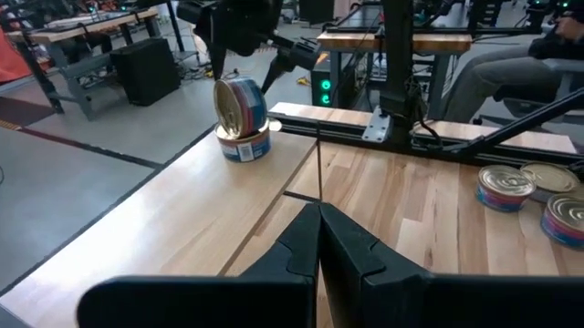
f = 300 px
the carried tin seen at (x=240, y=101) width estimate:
75 millimeters
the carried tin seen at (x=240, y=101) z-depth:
410 millimeters
